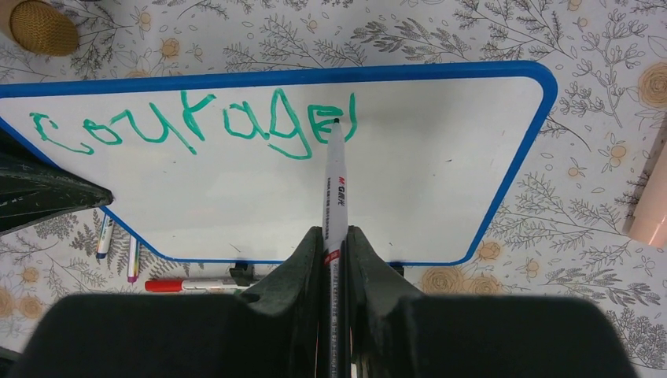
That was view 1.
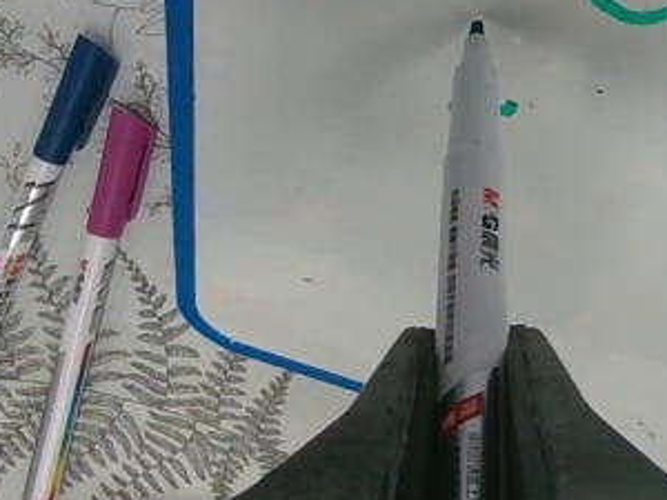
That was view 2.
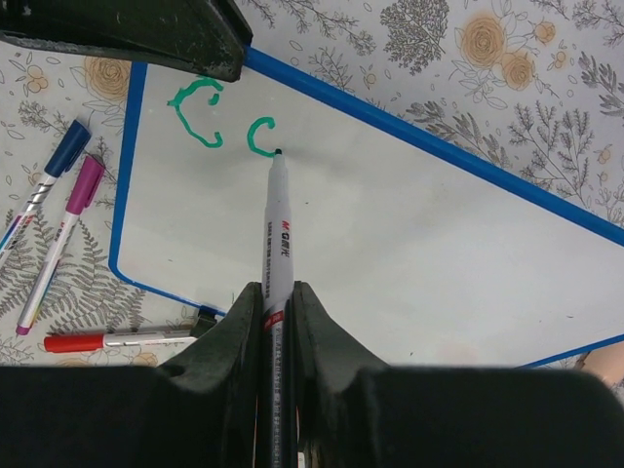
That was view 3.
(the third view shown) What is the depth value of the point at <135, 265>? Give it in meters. 0.274 metres
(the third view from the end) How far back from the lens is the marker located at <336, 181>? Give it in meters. 0.144 metres
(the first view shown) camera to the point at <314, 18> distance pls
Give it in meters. 0.322 metres
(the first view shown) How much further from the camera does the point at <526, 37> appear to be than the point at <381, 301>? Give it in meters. 0.234 metres
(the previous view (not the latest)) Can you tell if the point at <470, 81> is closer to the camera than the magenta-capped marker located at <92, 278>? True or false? True
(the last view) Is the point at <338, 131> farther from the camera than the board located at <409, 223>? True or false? False
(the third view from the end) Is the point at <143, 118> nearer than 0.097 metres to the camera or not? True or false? False
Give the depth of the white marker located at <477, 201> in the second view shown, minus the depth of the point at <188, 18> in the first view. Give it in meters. -0.189 metres
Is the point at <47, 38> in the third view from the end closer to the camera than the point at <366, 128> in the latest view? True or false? False
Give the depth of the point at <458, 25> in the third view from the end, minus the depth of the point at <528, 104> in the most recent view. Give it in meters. -0.063 metres
